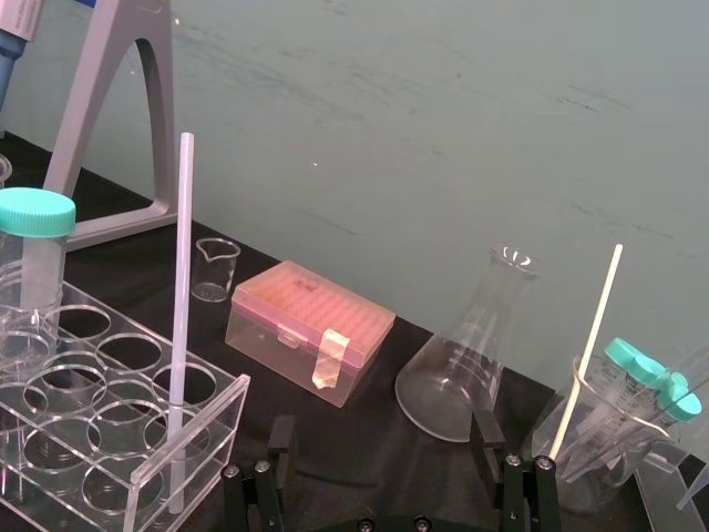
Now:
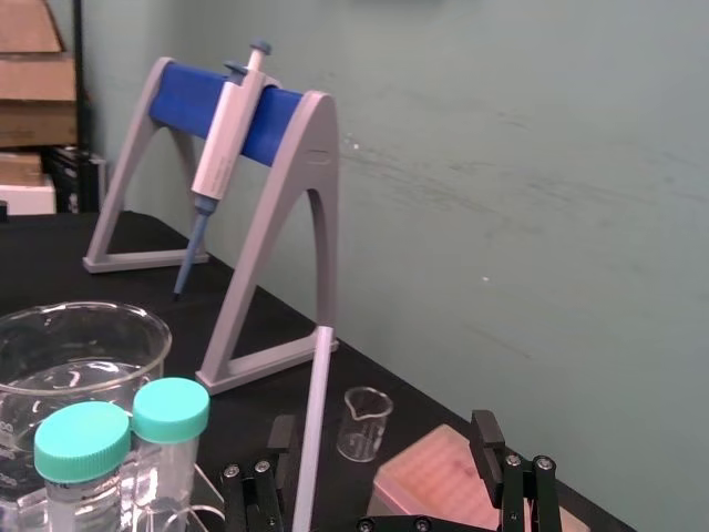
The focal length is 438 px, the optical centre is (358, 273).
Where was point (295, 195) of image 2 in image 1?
[124, 44]
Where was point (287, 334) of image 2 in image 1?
[123, 206]
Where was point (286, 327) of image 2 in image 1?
[120, 201]
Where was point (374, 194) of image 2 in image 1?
[202, 78]
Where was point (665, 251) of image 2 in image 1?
[456, 135]
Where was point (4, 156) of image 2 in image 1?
out of view
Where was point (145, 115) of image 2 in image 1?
out of view
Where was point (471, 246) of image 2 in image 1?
[302, 133]
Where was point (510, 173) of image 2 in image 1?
[336, 61]
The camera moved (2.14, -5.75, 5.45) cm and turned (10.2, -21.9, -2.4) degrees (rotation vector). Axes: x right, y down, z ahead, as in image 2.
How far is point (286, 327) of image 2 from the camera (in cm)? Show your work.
Match in image 1: (120, 201)
Lens distortion: small
With the camera's turn undone = (120, 201) rotated by (-10.2, 21.9, 2.4) degrees = (310, 279)
Disparity in y = 279 − 327 = -48 px
Pixels from centre = 279 − 273 = 6 px
Depth = (focal length × move down − pixels from centre × move ahead) ÷ disparity = (438 × (-5.75) − 6 × 5.45) ÷ (-48) = (-2518.5 − 32.7) ÷ (-48) = -2551.2 ÷ (-48) = 53.1 cm
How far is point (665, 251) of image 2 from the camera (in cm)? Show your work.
Match in image 1: (456, 135)
Lens distortion: small
With the camera's turn undone = (456, 135) rotated by (-10.2, 21.9, 2.4) degrees = (655, 210)
Disparity in y = 210 − 251 = -41 px
Pixels from centre = 210 − 273 = -63 px
Depth = (focal length × move down − pixels from centre × move ahead) ÷ disparity = (438 × (-5.75) − (-63) × 5.45) ÷ (-41) = (-2518.5 − (-343.35)) ÷ (-41) = -2175.15 ÷ (-41) = 53.1 cm
